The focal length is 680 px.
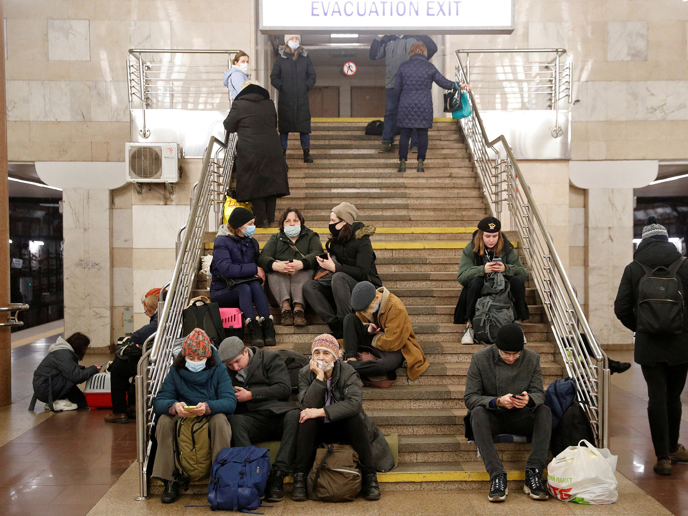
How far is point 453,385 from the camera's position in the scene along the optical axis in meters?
6.20

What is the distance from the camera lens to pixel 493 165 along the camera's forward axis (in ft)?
33.7

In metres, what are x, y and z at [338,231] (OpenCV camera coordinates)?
(-0.06, -0.26, 6.78)

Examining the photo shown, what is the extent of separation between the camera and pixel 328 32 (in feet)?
17.8

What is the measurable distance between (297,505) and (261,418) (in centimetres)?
75

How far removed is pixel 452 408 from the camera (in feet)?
19.4

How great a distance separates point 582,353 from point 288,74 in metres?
6.48

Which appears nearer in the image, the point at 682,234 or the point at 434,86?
the point at 434,86

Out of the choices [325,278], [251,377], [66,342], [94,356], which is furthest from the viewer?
[94,356]

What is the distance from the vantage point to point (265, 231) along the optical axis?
27.3 ft

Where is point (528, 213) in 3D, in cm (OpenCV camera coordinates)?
(204, -49, 749)

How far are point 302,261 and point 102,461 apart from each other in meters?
2.54

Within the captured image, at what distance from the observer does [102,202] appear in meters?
12.0

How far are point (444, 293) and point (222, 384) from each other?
3004 millimetres

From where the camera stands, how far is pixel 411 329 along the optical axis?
19.7 ft

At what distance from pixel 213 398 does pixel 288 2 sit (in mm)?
3136

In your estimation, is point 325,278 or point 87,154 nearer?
point 325,278

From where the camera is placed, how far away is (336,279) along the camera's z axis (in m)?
6.49

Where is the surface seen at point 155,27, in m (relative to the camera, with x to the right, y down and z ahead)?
(-3.28, -4.02, 11.92)

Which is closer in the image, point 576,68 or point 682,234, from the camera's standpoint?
point 576,68

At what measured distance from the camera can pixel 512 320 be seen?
6.35 m

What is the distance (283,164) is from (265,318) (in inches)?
105

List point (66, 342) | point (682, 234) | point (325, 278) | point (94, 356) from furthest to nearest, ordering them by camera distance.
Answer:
point (682, 234), point (94, 356), point (66, 342), point (325, 278)
